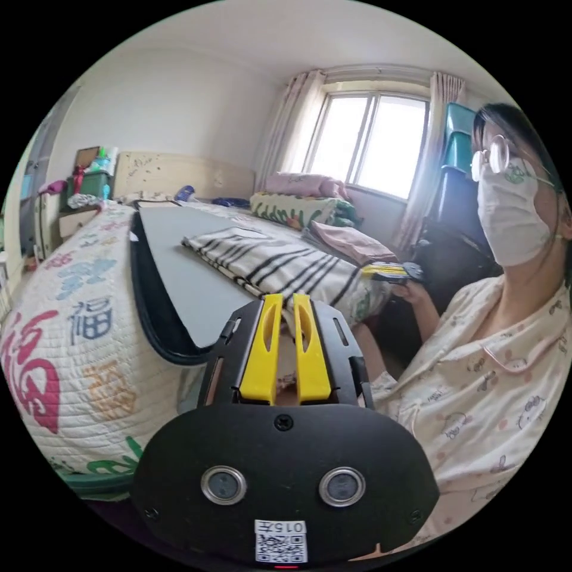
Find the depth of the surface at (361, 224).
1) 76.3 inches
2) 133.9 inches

1)

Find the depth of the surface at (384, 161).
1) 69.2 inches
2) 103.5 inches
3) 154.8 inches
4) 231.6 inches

1)

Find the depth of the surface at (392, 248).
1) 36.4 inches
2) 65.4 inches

2)

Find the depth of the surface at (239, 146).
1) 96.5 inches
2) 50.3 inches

1)

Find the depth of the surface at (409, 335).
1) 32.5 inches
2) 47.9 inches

2)

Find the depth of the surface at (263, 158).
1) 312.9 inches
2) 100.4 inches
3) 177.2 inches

2)

